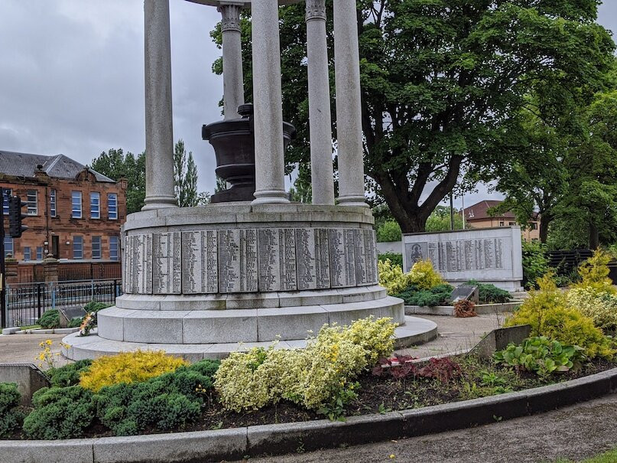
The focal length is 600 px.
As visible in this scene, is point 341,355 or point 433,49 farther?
point 433,49

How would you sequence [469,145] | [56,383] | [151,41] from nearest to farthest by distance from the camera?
[56,383] → [151,41] → [469,145]

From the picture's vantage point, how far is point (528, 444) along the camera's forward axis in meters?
5.95

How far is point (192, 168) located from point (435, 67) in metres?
44.1

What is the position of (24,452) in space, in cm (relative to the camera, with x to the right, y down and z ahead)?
(-270, 210, 561)

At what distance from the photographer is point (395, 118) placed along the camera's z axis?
1156 inches

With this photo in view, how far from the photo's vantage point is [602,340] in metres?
8.79

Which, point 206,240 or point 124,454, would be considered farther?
point 206,240

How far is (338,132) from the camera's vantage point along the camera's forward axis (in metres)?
13.5

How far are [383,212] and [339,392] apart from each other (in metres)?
29.1

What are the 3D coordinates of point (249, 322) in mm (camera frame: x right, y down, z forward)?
(-979, 1510, 9863)

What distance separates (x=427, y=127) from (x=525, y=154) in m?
5.11

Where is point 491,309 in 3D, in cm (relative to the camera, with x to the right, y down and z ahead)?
(522, 223, 1714)

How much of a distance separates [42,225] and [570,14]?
140 ft

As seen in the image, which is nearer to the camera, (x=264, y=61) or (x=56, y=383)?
(x=56, y=383)

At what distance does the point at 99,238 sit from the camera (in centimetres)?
5518

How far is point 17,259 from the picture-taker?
1849 inches

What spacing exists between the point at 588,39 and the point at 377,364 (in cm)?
2401

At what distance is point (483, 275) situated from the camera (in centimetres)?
2441

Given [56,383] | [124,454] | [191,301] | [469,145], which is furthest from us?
[469,145]

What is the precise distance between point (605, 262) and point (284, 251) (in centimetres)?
701

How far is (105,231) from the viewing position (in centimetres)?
5560

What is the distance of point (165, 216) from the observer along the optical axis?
36.1 feet
